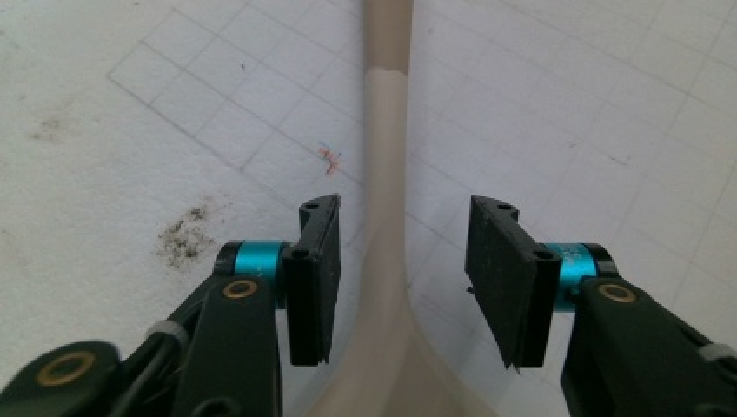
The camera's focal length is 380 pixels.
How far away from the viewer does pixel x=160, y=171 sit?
approx. 137 mm
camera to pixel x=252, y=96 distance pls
approx. 145 mm
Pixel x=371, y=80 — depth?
approx. 145 mm
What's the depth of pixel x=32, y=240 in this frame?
approx. 130 mm
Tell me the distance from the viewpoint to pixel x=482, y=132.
approx. 138 mm
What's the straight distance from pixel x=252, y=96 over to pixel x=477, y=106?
approx. 85 mm
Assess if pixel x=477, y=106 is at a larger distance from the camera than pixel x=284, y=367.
yes
